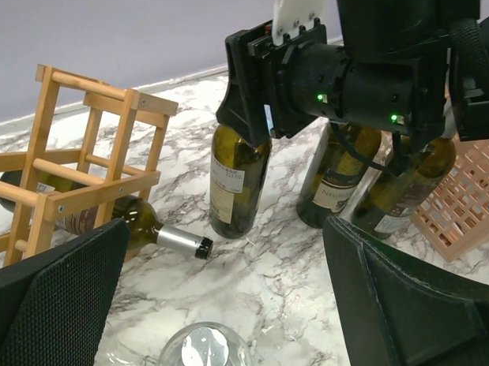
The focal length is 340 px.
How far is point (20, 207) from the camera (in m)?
0.404
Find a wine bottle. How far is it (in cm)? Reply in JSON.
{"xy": [239, 162], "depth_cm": 40.3}
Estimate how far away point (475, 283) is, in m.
0.080
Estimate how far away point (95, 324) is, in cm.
11.5
